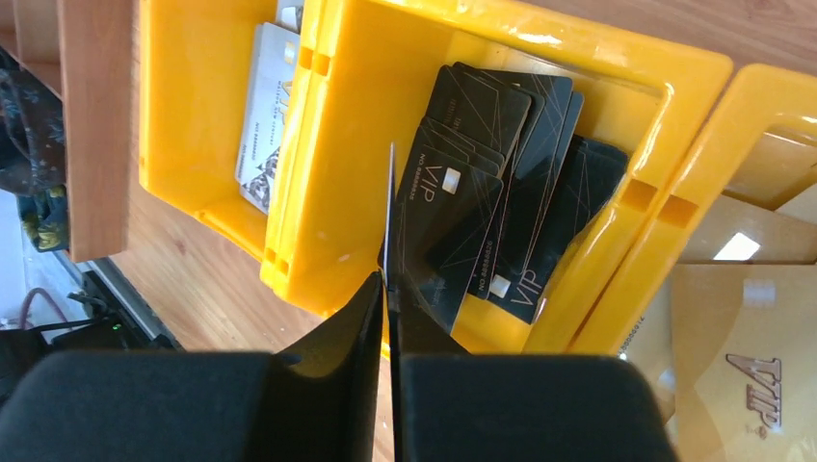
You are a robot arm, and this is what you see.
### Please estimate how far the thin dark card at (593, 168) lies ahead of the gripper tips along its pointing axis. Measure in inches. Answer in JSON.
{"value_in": 1.8}

